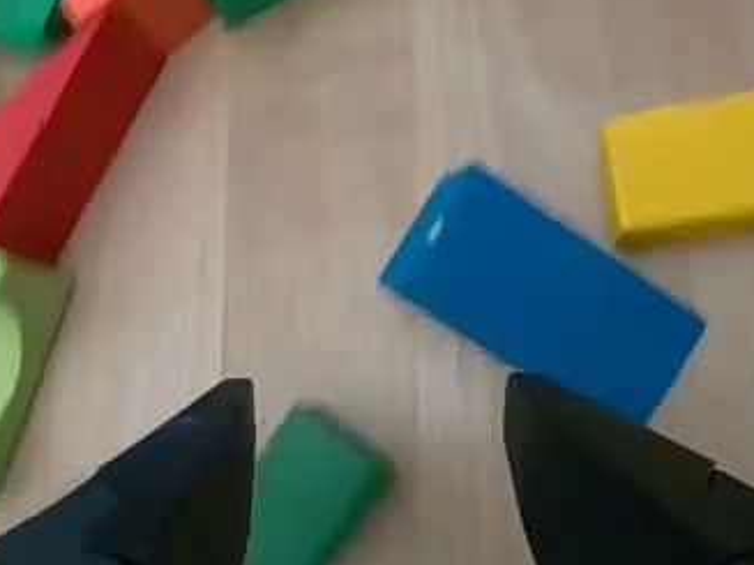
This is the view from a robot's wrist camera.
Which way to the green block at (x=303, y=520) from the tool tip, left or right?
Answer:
left
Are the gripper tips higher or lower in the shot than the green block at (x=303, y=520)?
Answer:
higher
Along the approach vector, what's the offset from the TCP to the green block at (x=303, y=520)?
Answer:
approx. 3.4 centimetres
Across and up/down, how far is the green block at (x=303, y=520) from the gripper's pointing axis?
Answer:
left 1.1 centimetres and down 4.2 centimetres
